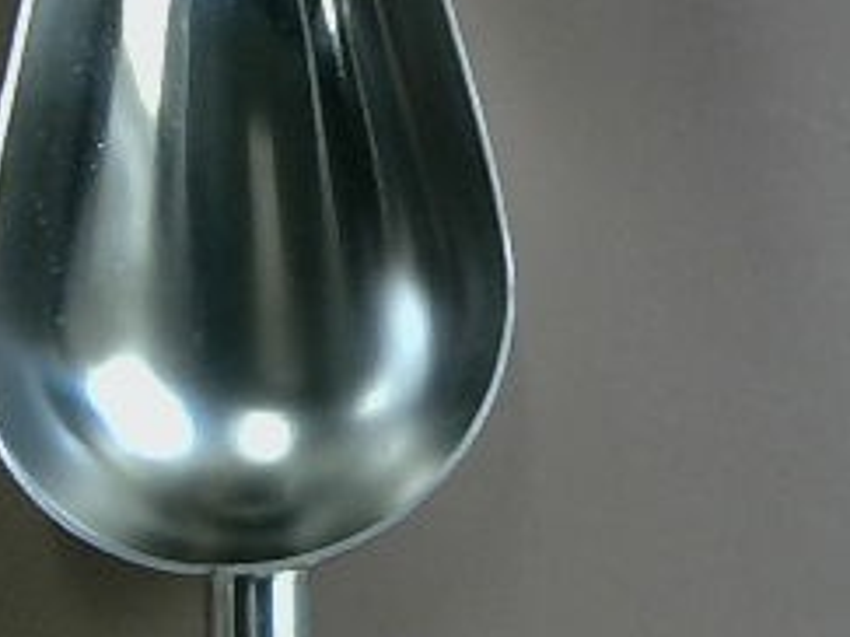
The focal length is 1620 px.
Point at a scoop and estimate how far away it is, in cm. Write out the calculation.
Pixel: (236, 264)
Edge pixels: (5, 460), (456, 460)
Apparent span = 456 - 5 = 451 px
True span ≈ 8.0 cm
Distance from the camera = focal length × true span / apparent span = 1620 × 8.0 / 451 = 28.7 cm
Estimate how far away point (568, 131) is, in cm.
32.4
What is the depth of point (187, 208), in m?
0.299
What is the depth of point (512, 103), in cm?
32.4
